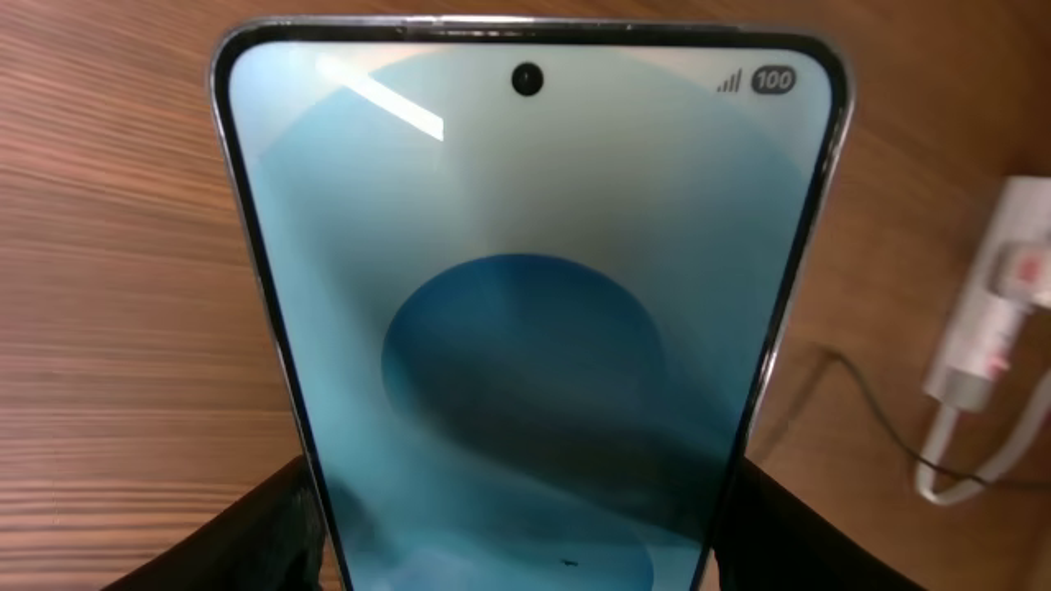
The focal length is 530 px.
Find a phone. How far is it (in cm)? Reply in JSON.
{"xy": [531, 183], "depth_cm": 6.6}
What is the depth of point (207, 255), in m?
0.218
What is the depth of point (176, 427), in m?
0.229
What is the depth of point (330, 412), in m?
0.080
